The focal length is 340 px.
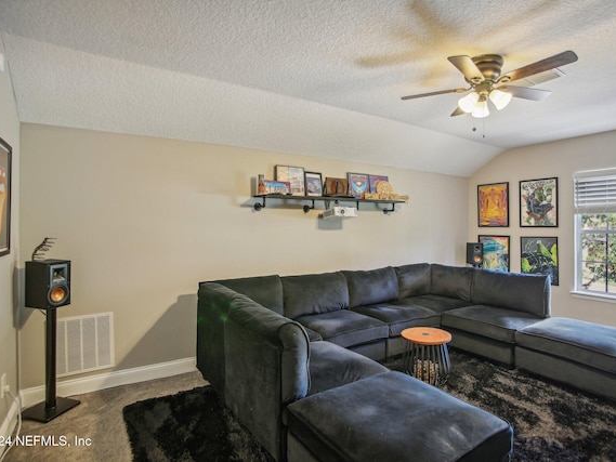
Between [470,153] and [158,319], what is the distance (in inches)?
186

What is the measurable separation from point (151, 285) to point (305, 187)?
1.94 m

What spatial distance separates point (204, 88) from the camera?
287 cm

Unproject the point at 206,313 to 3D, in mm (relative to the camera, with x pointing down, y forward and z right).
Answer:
(686, 2874, -846)

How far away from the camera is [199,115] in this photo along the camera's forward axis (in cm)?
314

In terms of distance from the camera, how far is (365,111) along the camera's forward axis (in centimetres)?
358

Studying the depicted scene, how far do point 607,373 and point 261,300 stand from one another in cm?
291

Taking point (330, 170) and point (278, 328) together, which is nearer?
point (278, 328)

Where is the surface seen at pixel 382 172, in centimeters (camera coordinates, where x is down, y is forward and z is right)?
(-83, 478, 106)

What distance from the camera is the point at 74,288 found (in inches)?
115

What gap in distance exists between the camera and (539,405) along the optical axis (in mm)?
2569

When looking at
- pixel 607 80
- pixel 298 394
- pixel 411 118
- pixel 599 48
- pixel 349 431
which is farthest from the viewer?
pixel 411 118

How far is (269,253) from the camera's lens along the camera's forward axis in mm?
3869

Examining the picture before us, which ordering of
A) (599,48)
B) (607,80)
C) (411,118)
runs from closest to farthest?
(599,48) < (607,80) < (411,118)

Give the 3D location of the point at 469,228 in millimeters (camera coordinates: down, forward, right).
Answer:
(-39, 5814, 2797)

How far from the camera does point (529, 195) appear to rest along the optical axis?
194 inches

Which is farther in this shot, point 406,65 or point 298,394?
point 406,65

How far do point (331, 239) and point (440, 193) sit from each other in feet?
7.42

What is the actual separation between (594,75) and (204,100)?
3198 millimetres

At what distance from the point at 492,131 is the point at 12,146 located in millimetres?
4840

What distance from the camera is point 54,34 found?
2.13 metres

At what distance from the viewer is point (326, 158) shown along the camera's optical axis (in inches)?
167
